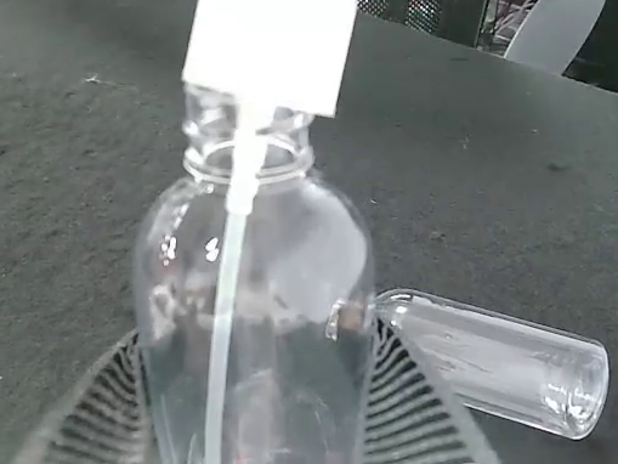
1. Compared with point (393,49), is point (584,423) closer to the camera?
yes
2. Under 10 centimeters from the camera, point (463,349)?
no
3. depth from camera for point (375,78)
39.4 centimeters
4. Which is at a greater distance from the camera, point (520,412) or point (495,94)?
point (495,94)
